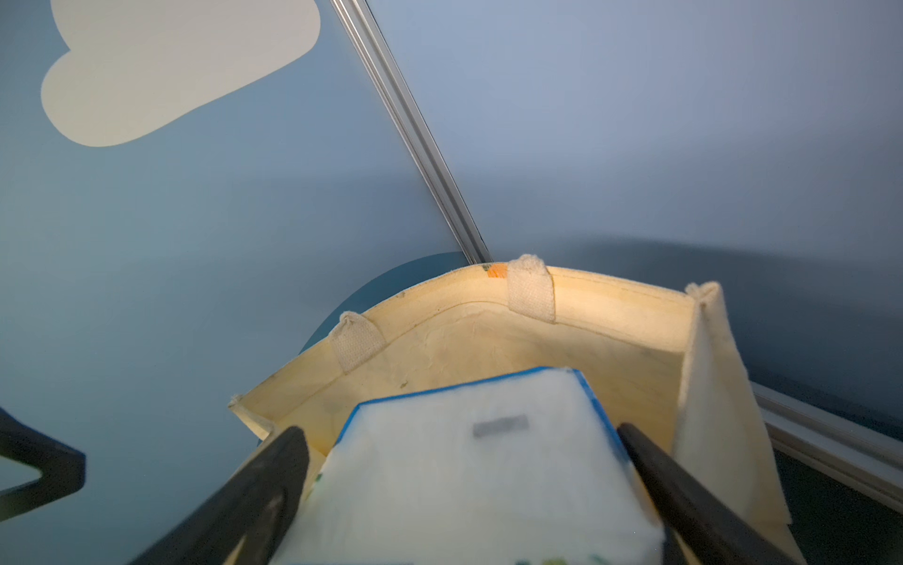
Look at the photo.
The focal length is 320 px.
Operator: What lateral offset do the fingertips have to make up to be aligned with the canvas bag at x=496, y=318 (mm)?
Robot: 31 mm to the right.
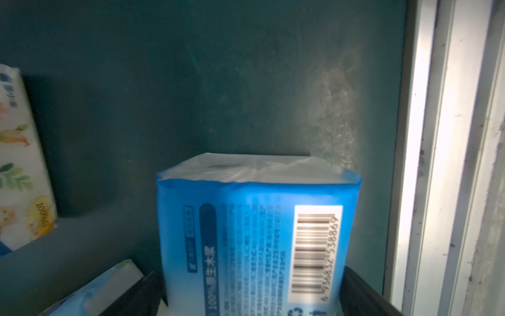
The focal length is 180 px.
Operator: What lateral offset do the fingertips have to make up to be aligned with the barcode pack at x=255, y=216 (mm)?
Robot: 2 mm to the right.
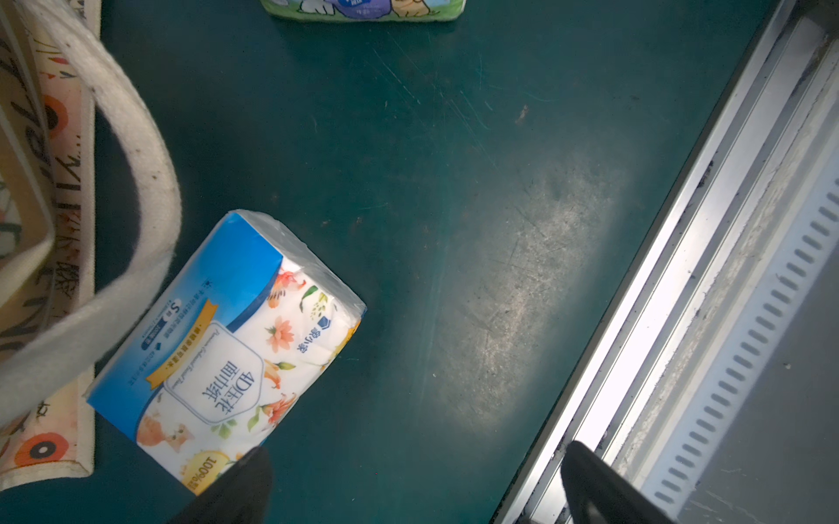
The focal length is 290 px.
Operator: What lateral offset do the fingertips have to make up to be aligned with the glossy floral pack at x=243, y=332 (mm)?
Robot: 85 mm to the left.
